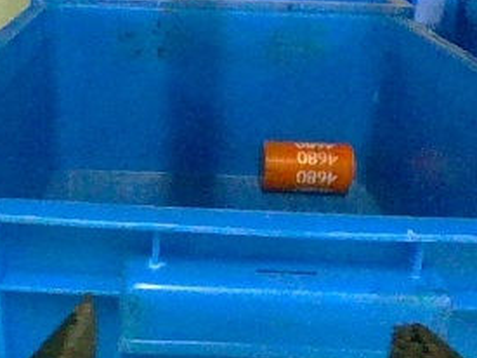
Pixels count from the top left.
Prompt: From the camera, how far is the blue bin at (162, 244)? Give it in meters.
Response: 0.221 meters.

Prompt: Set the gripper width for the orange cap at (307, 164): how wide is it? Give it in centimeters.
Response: 4.2 centimeters.

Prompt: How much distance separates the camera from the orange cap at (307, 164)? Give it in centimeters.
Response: 59.9 centimeters.

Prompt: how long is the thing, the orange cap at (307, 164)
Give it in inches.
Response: 3.2 inches.

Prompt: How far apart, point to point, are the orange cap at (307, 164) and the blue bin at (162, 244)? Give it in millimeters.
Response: 400 millimeters.

